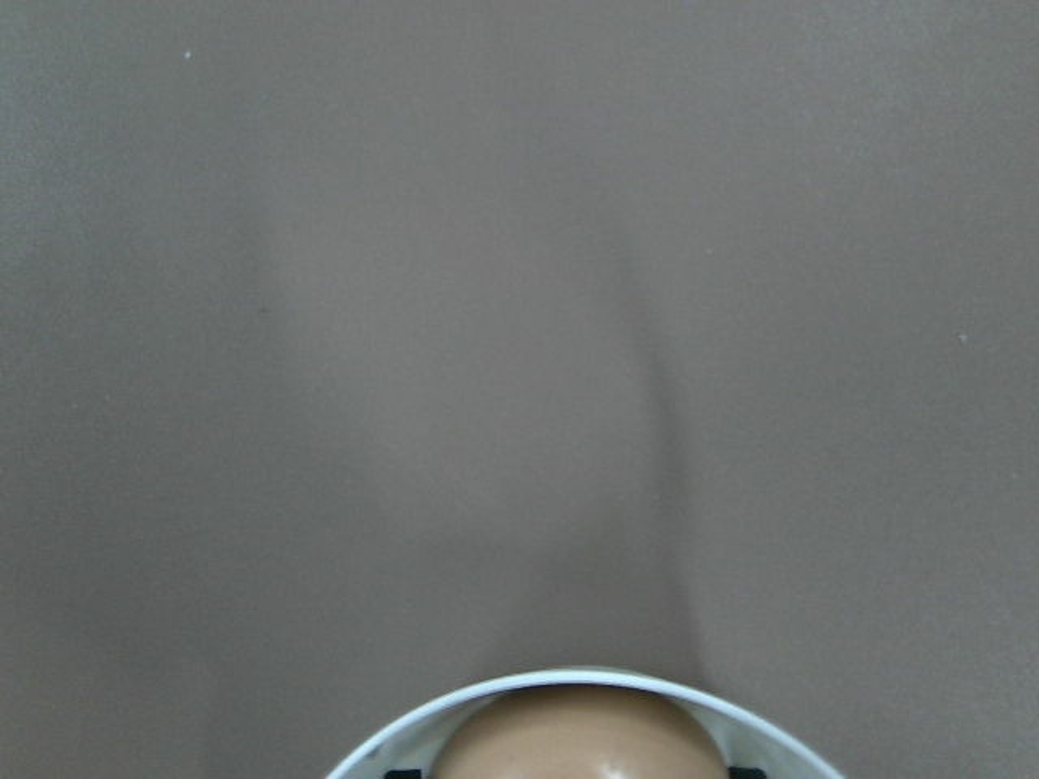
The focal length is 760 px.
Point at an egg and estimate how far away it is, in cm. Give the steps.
Location: (569, 731)
Edge pixels: (456, 731), (705, 731)
Apparent size = 705 - 456 = 249 px
True size: about 5.1 cm
Distance from the camera = focal length * true size / apparent size = 760 * 5.1 / 249 = 15.6 cm
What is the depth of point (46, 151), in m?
0.19
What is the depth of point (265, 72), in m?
0.19
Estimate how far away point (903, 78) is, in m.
0.17
